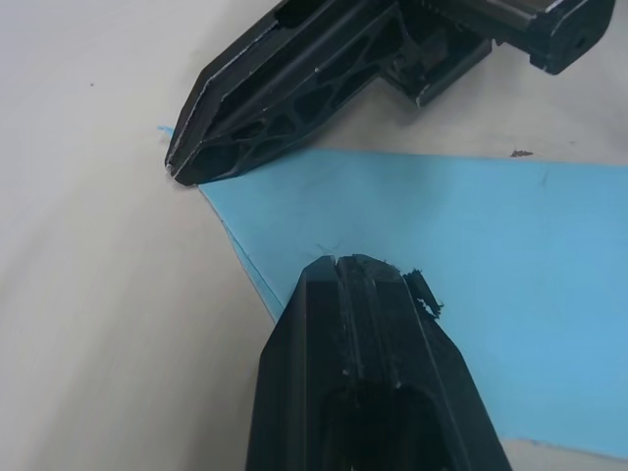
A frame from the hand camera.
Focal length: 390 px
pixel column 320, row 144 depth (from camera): 12.2 cm
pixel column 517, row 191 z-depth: 10.3 cm
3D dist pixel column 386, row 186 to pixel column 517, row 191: 3.5 cm
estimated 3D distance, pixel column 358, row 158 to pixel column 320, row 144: 1.3 cm
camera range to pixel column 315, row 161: 11.9 cm
